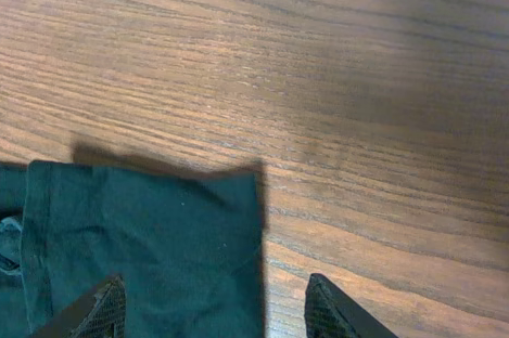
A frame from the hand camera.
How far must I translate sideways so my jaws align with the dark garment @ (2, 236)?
left by 16.5 centimeters
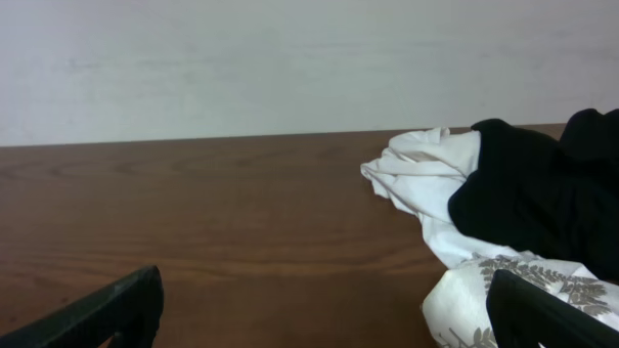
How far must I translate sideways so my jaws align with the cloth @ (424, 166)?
right by 11.3 centimeters
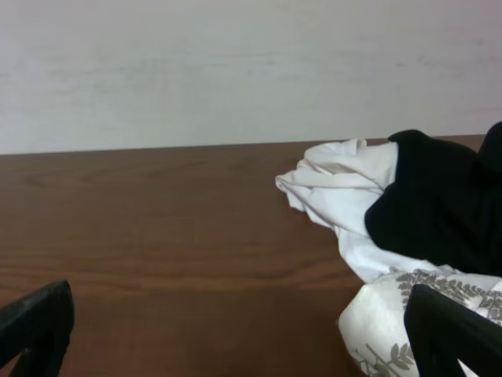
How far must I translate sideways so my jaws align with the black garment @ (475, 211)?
right by 22.4 centimeters
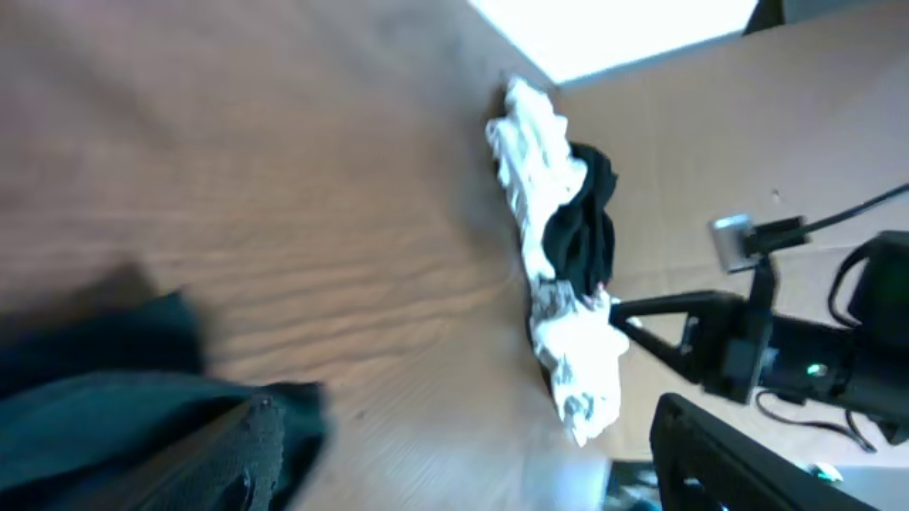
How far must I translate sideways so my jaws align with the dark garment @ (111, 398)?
left by 9.3 centimeters
